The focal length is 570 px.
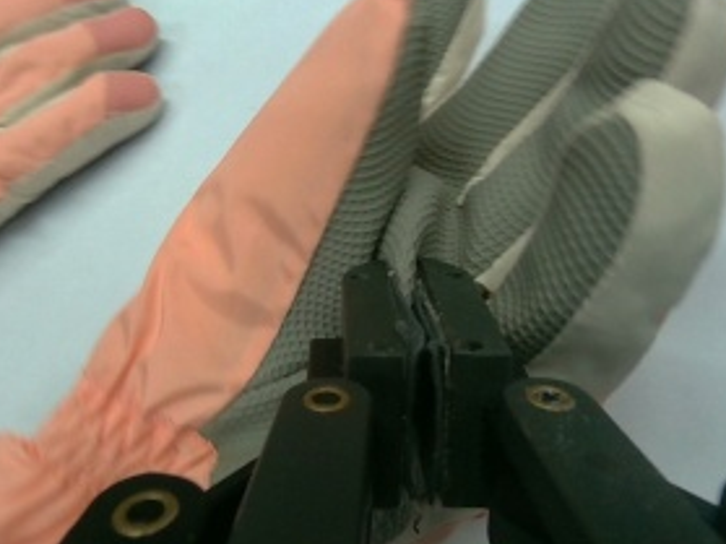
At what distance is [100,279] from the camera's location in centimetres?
18.8

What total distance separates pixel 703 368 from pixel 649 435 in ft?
0.075

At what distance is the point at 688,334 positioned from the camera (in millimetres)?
147

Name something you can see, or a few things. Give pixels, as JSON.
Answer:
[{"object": "grey palm fabric", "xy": [428, 209]}]

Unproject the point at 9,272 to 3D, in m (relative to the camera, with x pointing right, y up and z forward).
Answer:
(-0.125, 0.000, 0.197)

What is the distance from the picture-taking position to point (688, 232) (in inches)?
2.99

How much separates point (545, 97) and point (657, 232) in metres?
0.044

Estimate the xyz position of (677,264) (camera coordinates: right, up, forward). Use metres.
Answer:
(0.043, 0.001, 0.078)

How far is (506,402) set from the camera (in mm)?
69

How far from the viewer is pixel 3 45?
204 millimetres

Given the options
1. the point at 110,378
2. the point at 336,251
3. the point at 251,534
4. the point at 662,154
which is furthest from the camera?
the point at 110,378

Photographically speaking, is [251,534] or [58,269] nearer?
[251,534]

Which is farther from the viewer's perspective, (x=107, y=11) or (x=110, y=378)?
(x=107, y=11)

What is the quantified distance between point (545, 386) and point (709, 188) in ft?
0.112

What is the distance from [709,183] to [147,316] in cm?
13.4

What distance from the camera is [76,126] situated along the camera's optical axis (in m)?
0.194

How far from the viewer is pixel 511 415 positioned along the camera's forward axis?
6.6cm

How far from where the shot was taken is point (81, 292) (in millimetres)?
187
